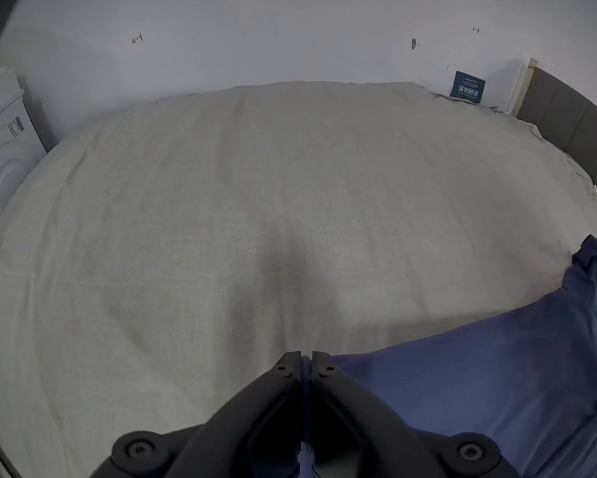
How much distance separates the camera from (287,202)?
10.75 inches

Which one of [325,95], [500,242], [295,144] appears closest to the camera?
[500,242]

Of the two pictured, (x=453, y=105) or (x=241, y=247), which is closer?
(x=241, y=247)

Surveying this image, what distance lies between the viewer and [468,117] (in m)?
0.532

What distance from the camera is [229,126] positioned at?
1.373 ft

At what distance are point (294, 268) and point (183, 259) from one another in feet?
0.380

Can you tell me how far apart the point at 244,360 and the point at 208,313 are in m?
0.052

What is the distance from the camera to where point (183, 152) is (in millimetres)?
361

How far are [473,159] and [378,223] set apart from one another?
306 millimetres

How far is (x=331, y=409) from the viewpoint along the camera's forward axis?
2.63 inches

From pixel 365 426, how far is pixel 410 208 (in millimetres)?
267

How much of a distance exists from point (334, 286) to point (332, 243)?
0.048 metres

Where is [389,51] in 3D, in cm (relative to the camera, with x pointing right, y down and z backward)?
(31.5, -67.5, -62.9)

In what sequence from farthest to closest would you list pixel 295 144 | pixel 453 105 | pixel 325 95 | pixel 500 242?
pixel 453 105
pixel 325 95
pixel 295 144
pixel 500 242

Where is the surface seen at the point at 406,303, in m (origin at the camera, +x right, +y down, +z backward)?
(0.100, 0.058, -0.197)

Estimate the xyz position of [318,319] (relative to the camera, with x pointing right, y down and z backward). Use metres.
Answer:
(0.017, 0.068, -0.190)

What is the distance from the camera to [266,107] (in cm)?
48.1

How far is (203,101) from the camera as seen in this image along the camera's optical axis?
552 millimetres

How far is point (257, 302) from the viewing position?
0.656ft

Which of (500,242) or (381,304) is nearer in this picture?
(381,304)

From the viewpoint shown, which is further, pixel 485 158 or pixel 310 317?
pixel 485 158

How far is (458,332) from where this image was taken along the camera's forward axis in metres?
0.161

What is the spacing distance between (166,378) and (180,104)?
2.291 ft
